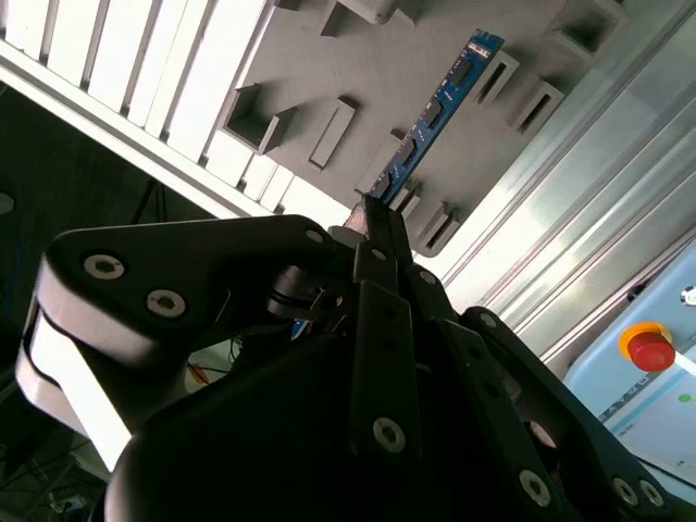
pixel (525, 126) distance from lens ... 29.1 cm
the grey tray at (371, 53) distance from pixel (297, 320) ... 25.3 cm
Euclidean distance pixel (684, 141) to pixel (384, 253) ... 29.3 cm
depth to pixel (84, 413) ... 7.3 cm
distance camera to the grey tray at (371, 53) ... 30.5 cm
measured depth of pixel (297, 320) ... 11.3 cm
pixel (475, 199) depth (from camera) ... 33.9 cm
pixel (485, 131) camera range ... 31.4 cm
